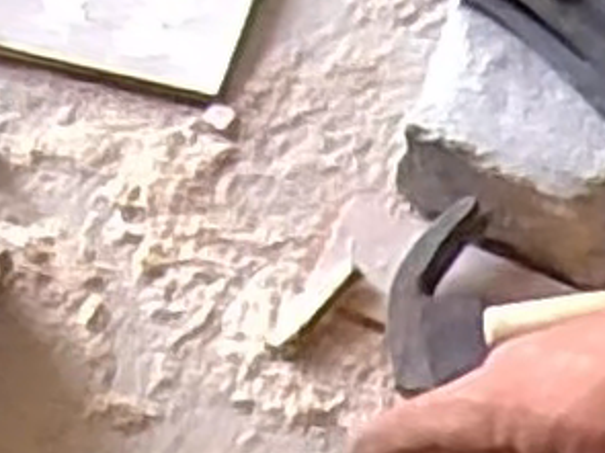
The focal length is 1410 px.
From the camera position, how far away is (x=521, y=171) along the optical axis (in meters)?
0.673

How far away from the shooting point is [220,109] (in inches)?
30.60

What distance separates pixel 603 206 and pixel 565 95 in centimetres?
5.7

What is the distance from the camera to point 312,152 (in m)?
0.767

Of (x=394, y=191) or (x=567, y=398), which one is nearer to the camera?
(x=567, y=398)

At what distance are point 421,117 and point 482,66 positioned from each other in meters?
0.041

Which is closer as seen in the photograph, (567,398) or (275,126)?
(567,398)

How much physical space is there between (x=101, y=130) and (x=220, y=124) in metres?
0.067

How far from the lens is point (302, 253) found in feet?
2.406

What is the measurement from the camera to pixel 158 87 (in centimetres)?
78.6

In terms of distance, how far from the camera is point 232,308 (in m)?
0.724

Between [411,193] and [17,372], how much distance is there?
0.221 metres

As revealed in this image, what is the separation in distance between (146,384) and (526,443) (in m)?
0.343

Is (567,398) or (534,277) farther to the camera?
(534,277)

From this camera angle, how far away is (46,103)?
78.9 cm

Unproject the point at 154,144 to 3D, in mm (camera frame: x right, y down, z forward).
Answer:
(-81, -45, 769)

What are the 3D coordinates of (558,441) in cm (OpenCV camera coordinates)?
(6.9, 5.8, 38.4)

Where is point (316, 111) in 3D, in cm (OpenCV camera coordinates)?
(0.8, -6.4, 77.9)

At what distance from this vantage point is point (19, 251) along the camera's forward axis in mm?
736

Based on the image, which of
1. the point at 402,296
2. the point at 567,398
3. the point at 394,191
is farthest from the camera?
the point at 394,191

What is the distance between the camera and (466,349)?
660mm

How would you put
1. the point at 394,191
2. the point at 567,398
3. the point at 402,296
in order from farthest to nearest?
1. the point at 394,191
2. the point at 402,296
3. the point at 567,398

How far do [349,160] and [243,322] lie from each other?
11.1 centimetres
